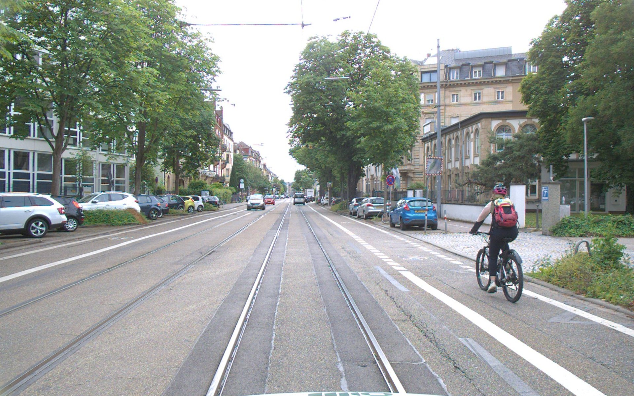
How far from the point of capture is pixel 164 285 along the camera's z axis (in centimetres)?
886

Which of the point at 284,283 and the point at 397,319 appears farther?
the point at 284,283

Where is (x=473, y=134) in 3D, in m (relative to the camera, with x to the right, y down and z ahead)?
(13.31, -5.09, 46.80)

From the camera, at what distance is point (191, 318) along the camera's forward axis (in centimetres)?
657

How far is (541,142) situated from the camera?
3736 centimetres

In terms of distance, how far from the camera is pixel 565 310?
296 inches

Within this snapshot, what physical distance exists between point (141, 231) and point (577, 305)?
18.2 m

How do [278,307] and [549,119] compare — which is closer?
[278,307]

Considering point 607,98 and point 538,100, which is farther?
point 538,100

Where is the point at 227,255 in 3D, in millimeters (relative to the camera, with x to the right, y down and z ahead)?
(-2358, 1447, 13216)

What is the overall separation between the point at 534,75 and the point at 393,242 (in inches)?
932

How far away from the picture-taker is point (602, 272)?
9269 mm

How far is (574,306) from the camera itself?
7914 mm

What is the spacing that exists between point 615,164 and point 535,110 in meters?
7.71

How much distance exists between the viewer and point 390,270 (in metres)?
11.3

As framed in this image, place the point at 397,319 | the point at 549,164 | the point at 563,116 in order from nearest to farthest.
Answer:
the point at 397,319, the point at 563,116, the point at 549,164

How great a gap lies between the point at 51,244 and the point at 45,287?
8.95m

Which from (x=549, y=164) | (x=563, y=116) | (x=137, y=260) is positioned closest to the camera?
(x=137, y=260)

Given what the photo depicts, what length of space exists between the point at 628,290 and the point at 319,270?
542 centimetres

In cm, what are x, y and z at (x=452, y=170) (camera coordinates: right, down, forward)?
(1297, -229, 5292)

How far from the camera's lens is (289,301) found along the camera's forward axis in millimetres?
7720

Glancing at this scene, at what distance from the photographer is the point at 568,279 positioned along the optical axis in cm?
999

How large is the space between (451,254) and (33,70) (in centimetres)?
1826
